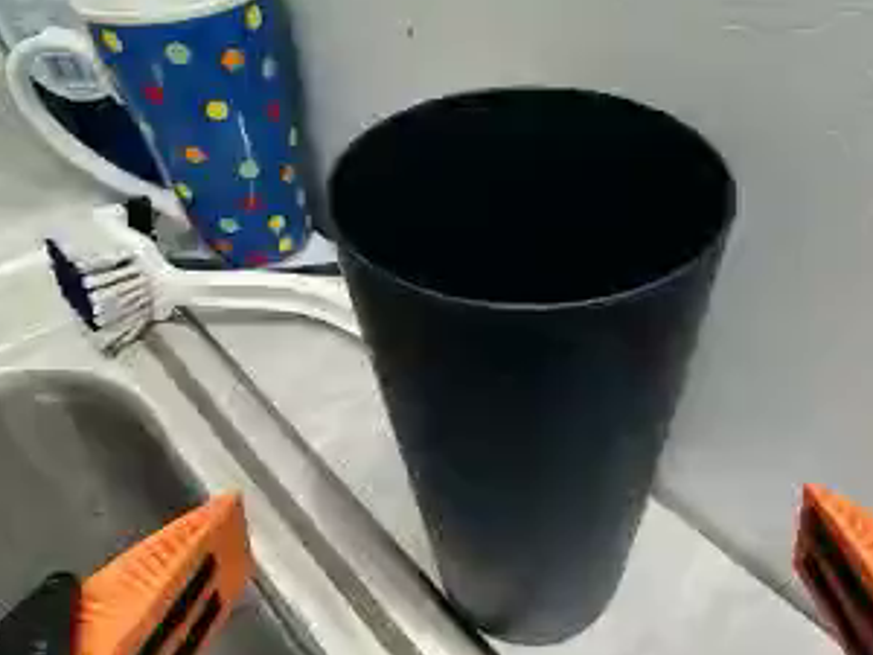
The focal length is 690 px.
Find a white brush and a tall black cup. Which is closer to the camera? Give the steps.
White brush: pixel (234, 286), depth ≈ 34.3 cm
Tall black cup: pixel (533, 394), depth ≈ 14.5 cm
Comparison: 14.5 < 34.3
Answer: tall black cup
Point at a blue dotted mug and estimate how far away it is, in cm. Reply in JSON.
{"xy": [210, 103], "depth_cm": 32.3}
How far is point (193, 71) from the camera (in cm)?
31.0
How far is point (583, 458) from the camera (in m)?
0.164
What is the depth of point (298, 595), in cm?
26.1
